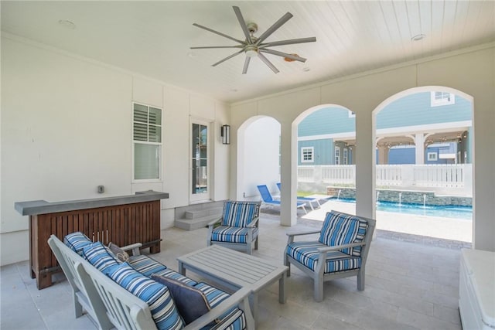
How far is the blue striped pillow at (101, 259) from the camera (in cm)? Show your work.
Endpoints: (83, 248), (105, 272)
Actual span ≈ 24.4 cm
Span in pixels = √((105 - 83)² + (272 - 248)²) = 33 px
Focal length ≈ 240 px
Depth = focal length × actual span / span in pixels = 240 × 24.4 / 33 = 177.5 cm
